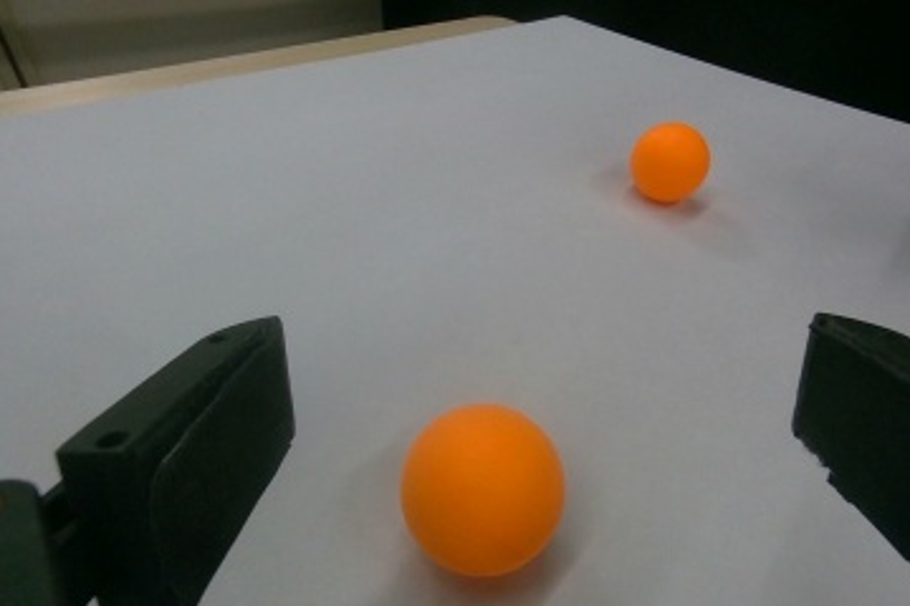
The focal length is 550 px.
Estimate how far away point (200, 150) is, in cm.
29.2
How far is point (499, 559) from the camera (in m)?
0.122
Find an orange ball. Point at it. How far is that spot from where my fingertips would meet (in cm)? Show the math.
Where the fingertips would meet: at (535, 339), depth ≈ 11.4 cm
Orange ball: at (481, 473), depth ≈ 12.1 cm
Forward = object depth - fingertip depth = 12.1 - 11.4 = 0.7 cm
Right of the fingertips ≈ -1.1 cm
Down from the fingertips ≈ 3.0 cm
Distance = √(forward² + right² + down²) = √(0.7² + (-1.1)² + 3.0²) = 3.3 cm
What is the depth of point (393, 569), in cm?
13.9
